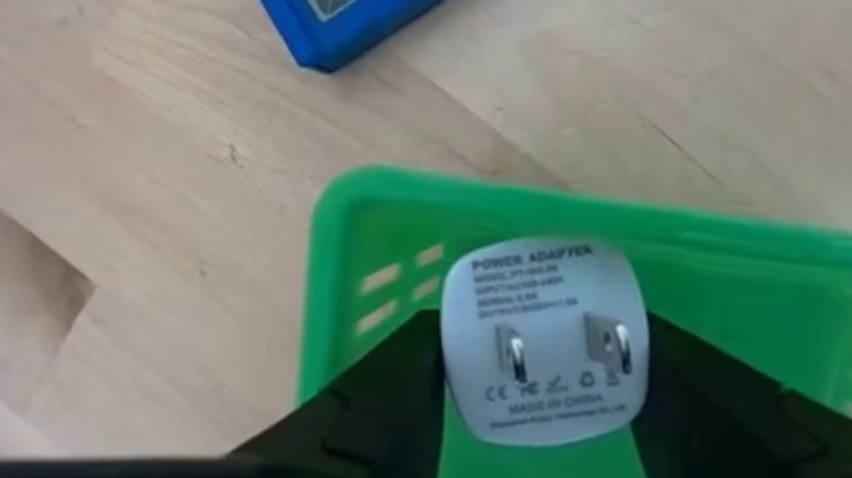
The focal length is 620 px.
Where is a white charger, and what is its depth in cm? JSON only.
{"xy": [541, 337], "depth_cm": 8.7}
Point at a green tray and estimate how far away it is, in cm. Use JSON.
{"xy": [721, 312], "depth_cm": 13.8}
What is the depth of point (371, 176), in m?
0.089
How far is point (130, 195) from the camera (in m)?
0.156
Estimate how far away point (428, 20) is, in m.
0.140
